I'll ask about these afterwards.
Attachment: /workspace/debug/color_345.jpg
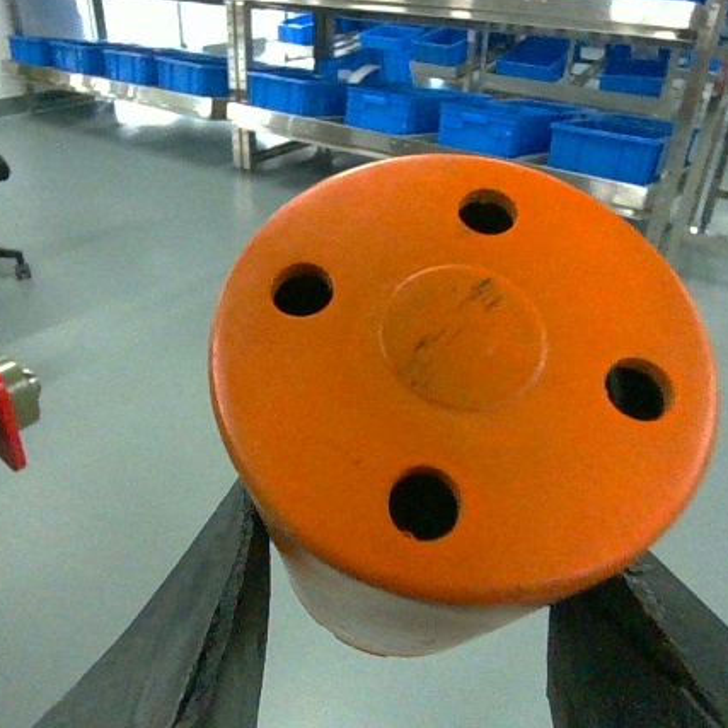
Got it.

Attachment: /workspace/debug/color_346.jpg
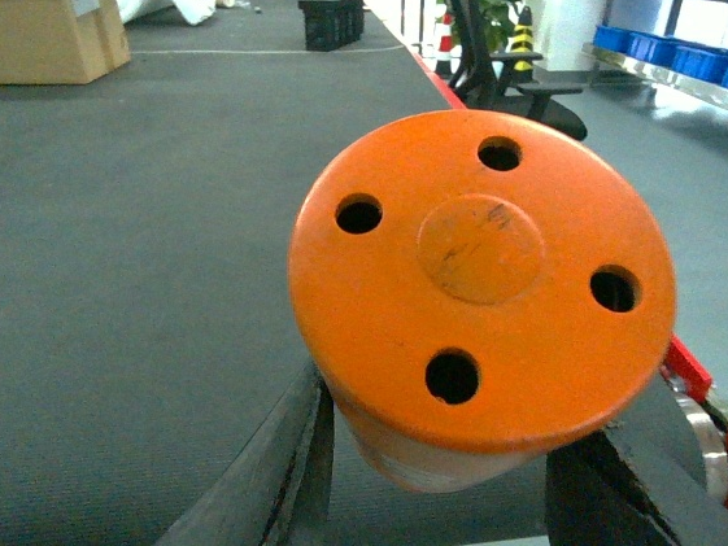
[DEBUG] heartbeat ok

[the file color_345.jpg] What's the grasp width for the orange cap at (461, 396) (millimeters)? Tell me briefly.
Around 47mm across.
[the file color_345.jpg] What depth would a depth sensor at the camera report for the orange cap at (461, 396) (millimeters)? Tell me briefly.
Its depth is about 62mm.
